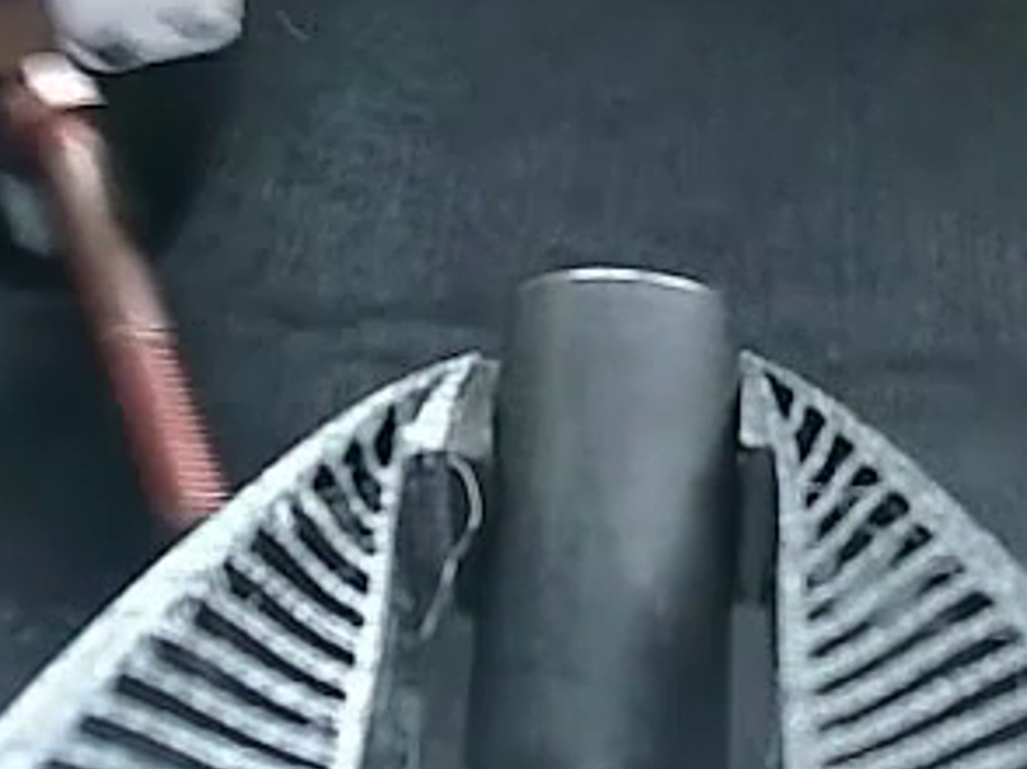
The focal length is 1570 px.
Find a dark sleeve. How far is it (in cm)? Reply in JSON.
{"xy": [602, 508], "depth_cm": 12.1}
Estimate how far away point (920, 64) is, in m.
0.30
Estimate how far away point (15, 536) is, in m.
0.23
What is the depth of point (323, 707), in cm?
9.3
